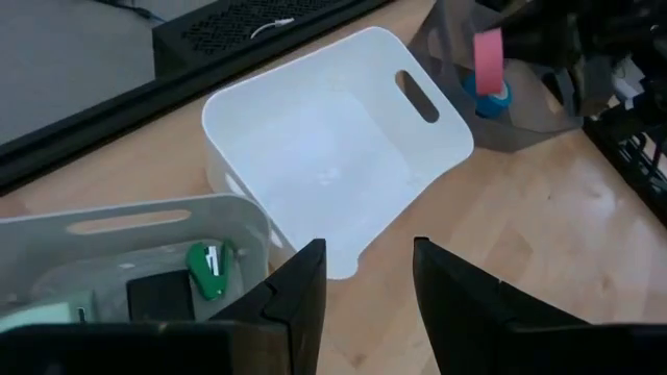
The longest side of the pink tape is approximately 6.1 centimeters.
The true width of the pink tape is 2.6 centimeters.
The estimated distance from the white bin at column 325, row 146 to the pink tape at column 487, row 42 is 19.1 centimeters.
